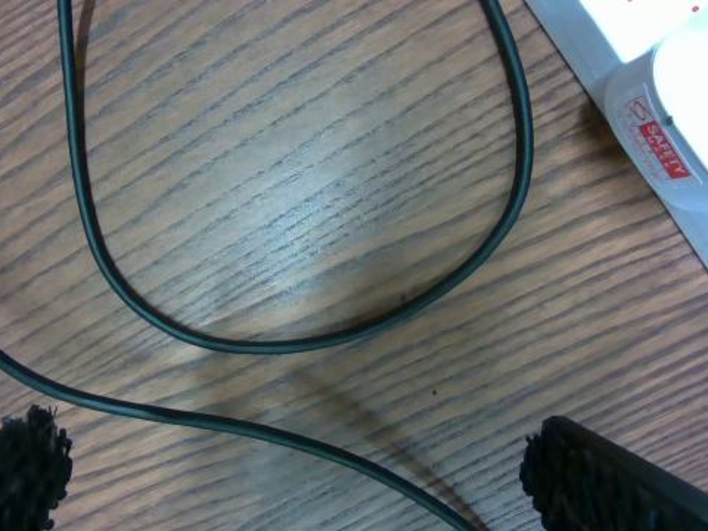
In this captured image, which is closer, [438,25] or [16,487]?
[16,487]

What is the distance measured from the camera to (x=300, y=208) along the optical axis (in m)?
0.174

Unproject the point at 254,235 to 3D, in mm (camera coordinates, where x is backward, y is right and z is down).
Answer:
(-174, -37, -11)

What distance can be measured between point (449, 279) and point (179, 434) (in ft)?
0.378

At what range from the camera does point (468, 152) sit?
175 mm

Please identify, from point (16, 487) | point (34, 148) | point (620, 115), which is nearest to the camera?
point (16, 487)

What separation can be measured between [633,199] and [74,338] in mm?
210

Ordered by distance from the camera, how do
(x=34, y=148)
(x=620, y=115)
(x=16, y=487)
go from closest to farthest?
(x=16, y=487), (x=620, y=115), (x=34, y=148)

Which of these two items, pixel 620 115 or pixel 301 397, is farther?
pixel 301 397

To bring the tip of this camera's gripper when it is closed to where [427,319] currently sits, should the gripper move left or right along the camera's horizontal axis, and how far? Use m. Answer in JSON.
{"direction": "right", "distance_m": 0.035}

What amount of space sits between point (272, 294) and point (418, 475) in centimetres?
8.5

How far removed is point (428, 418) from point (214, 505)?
0.283 feet

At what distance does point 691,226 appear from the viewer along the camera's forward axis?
171 mm

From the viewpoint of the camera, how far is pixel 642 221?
177 mm

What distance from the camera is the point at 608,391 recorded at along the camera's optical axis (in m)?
0.178

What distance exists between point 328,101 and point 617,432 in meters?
0.157

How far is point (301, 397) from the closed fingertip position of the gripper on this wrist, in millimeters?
83

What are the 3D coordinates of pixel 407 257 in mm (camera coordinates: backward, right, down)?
(-175, 19, -3)

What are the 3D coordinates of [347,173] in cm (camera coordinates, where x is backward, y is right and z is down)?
(-17.4, -0.3, -3.3)

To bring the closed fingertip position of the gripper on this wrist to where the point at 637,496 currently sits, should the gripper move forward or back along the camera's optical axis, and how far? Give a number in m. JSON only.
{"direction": "back", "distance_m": 0.022}

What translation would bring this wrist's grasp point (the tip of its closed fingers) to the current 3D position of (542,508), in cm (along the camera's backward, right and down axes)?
(-0.6, 4.7, 1.5)

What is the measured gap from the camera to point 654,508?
2.74 inches

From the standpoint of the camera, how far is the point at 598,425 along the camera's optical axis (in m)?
0.178

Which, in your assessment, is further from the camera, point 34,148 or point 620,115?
point 34,148

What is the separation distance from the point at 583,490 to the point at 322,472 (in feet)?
0.365

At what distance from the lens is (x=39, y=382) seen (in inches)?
5.51

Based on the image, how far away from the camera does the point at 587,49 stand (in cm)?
16.1
